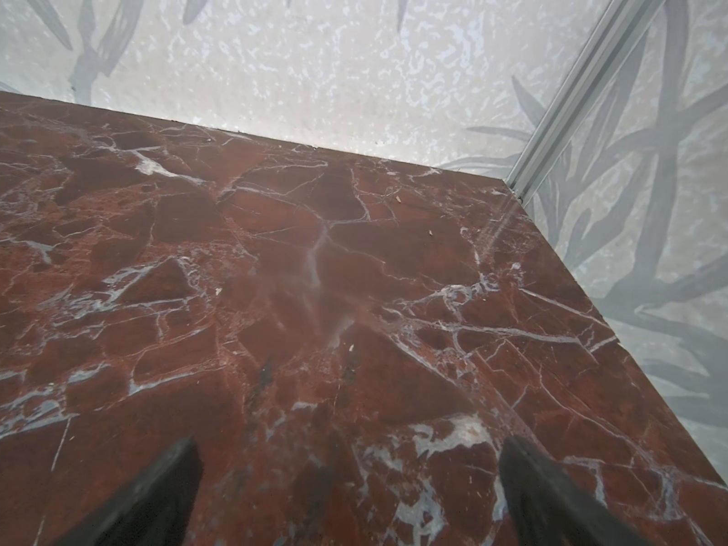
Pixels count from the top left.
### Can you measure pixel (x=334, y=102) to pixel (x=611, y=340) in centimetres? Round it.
40 cm

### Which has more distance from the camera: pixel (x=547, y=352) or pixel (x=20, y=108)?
pixel (x=20, y=108)

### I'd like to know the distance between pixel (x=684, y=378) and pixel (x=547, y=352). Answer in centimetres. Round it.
16 cm

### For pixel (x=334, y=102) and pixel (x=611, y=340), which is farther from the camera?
pixel (x=334, y=102)

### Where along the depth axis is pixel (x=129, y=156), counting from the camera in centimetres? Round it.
31 cm

